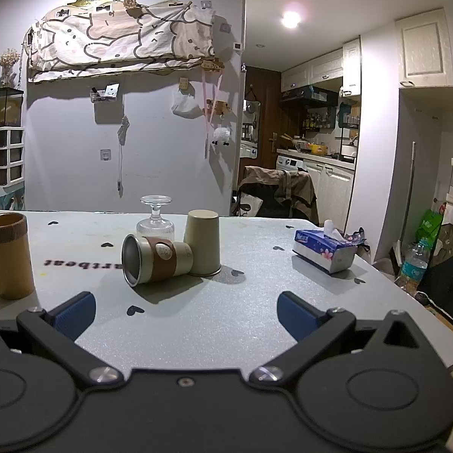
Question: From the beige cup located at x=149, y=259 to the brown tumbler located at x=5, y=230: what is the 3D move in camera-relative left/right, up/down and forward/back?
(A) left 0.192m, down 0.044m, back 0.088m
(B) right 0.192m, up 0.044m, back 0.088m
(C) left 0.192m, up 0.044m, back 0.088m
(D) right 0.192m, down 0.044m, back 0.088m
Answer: C

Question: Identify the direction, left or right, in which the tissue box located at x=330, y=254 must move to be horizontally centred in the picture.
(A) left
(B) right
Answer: A

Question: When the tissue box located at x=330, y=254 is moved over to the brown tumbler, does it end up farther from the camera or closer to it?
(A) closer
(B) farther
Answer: A

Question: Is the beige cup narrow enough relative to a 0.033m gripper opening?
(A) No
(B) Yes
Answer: A

